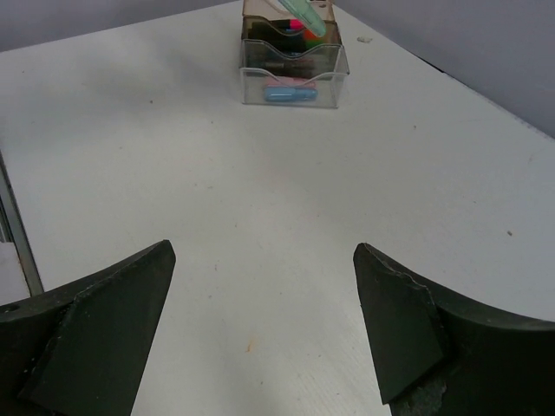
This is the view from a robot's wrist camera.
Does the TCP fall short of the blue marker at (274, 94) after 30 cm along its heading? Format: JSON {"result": true}
